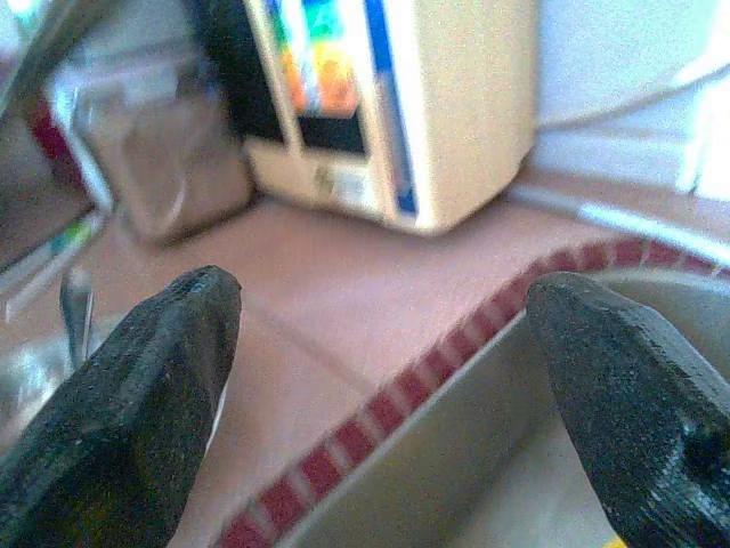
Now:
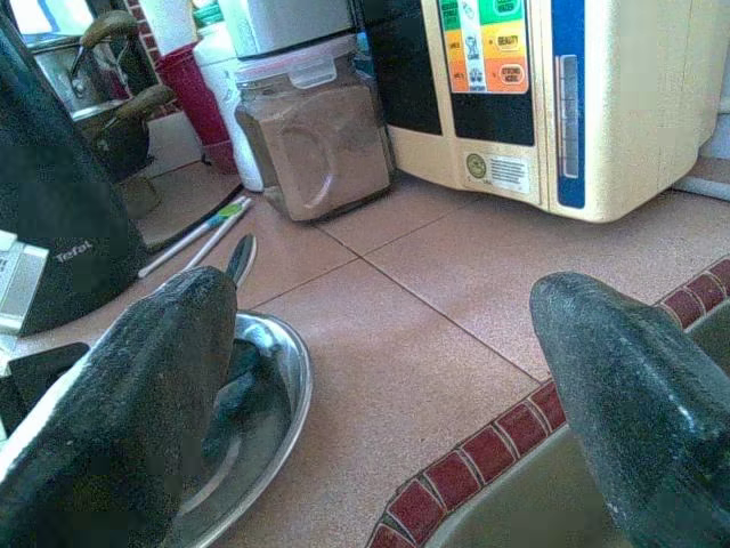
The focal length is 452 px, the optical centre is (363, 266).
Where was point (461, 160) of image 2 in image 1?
[309, 176]
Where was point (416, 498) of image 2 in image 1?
[245, 528]
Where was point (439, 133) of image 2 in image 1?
[287, 150]
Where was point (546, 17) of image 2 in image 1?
[362, 41]
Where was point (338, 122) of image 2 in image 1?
[184, 139]
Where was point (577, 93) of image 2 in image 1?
[397, 112]
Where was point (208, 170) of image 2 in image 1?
[53, 189]
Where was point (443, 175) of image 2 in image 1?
[296, 190]
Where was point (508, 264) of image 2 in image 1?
[355, 276]
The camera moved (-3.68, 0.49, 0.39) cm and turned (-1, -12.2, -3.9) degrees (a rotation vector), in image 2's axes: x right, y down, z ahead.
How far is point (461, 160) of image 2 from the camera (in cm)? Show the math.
Match in image 1: (309, 176)
Lens distortion: small
Without the rotation = (309, 176) rotated by (1, 12.2, 3.9) degrees = (412, 168)
Shift in x = 412 − 461 = -49 px
Pixels from centre = 412 − 363 = 49 px
Depth = (focal length × move right − pixels from centre × move ahead) ÷ shift = (452 × (-3.68) − 49 × 0.39) ÷ (-49) = (-1663.36 − 19.11) ÷ (-49) = -1682.47 ÷ (-49) = 34.3 cm
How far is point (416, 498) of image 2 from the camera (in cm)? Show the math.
Match in image 1: (245, 528)
Lens distortion: small
Without the rotation = (245, 528) rotated by (1, 12.2, 3.9) degrees = (328, 504)
Shift in x = 328 − 416 = -88 px
Pixels from centre = 328 − 363 = -35 px
Depth = (focal length × move right − pixels from centre × move ahead) ÷ shift = (452 × (-3.68) − (-35) × 0.39) ÷ (-88) = (-1663.36 − (-13.65)) ÷ (-88) = -1649.71 ÷ (-88) = 18.7 cm
